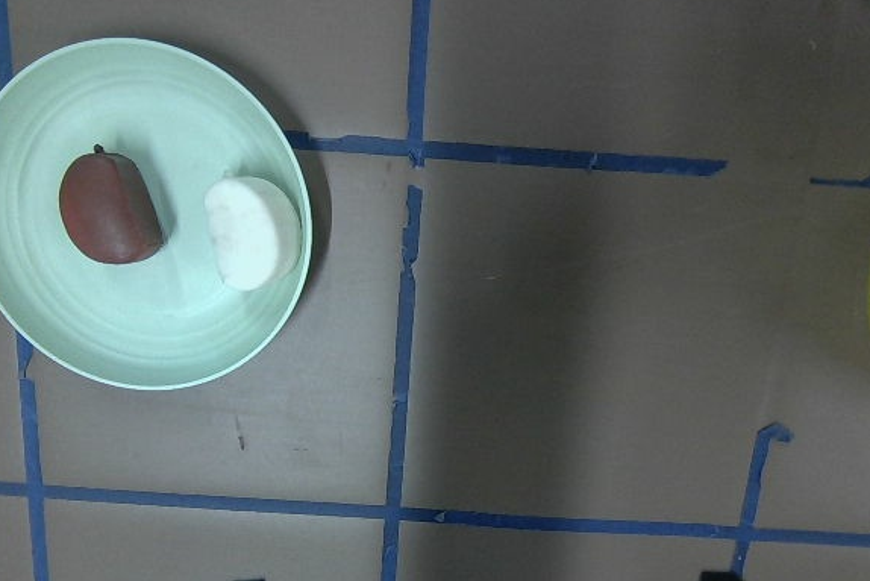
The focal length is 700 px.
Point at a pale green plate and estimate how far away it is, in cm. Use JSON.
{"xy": [152, 325], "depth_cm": 44.2}
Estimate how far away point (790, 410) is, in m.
0.459
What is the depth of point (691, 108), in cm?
41.2
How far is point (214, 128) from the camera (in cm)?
41.1
